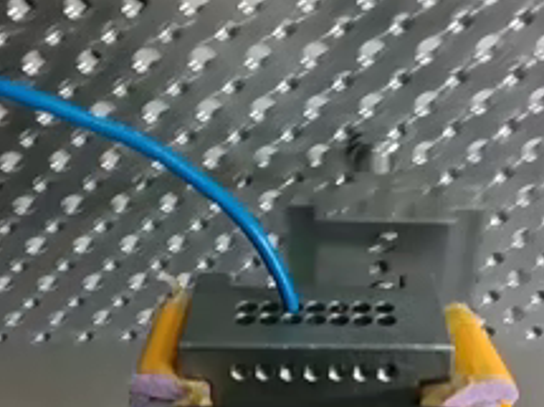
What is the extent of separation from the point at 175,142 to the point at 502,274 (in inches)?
5.68

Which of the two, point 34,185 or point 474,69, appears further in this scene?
point 34,185

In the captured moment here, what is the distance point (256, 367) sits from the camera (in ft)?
0.384

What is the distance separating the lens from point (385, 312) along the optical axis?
123mm

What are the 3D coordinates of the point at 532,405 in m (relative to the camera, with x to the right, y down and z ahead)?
(0.123, 0.096, 0.354)

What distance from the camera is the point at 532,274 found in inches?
12.28

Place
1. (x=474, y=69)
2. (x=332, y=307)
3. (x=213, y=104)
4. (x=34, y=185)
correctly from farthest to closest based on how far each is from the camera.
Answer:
(x=34, y=185)
(x=213, y=104)
(x=474, y=69)
(x=332, y=307)

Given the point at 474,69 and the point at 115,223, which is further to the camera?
the point at 115,223

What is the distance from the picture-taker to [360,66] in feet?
0.887

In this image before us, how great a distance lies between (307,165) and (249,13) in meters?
0.063

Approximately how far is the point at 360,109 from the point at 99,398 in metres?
0.199

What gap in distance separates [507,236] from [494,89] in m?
0.065

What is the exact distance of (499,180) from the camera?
0.289 meters

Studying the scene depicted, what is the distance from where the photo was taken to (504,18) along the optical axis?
0.256 meters

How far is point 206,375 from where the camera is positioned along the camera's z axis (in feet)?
0.388

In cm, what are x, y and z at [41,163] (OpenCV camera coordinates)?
(-9.0, -1.6, 30.4)

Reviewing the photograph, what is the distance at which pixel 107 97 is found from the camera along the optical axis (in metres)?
0.286

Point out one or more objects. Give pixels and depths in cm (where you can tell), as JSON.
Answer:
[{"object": "grey holder", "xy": [383, 243]}, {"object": "grey connector", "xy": [312, 334], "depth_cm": 11.8}, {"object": "blue cable", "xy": [59, 109]}]
